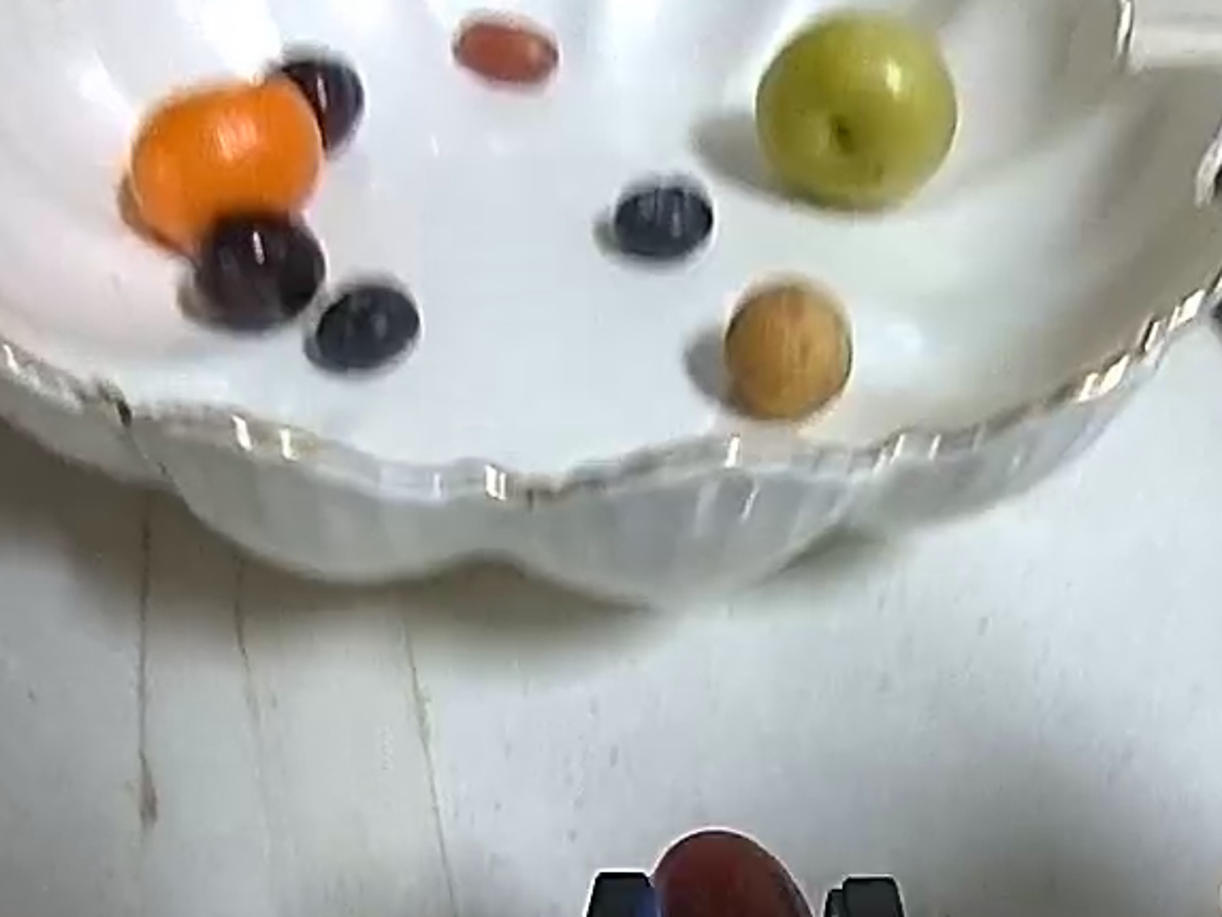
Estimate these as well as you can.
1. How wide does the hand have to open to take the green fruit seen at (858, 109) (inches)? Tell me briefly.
Just about 1.9 inches.
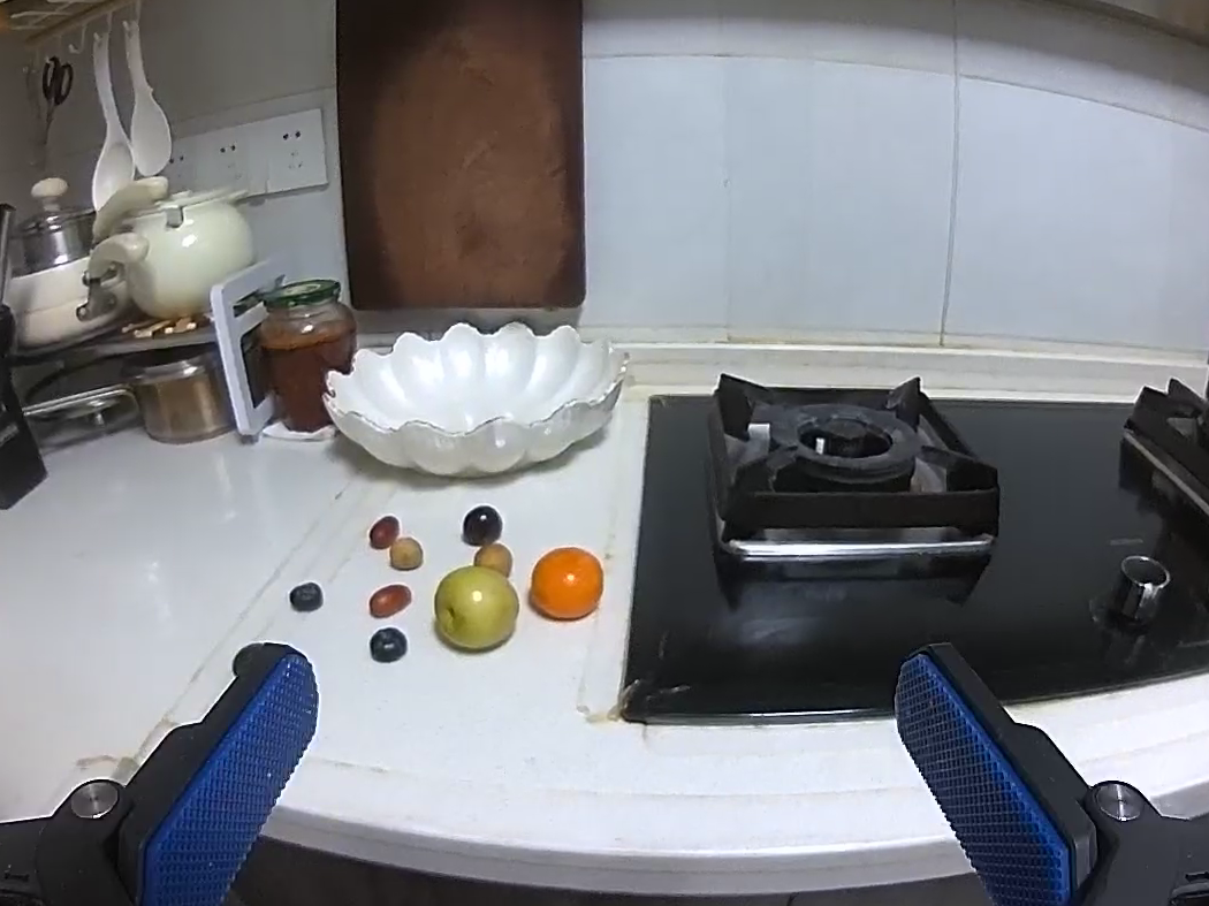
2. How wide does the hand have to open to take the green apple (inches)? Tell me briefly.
Just about 1.9 inches.
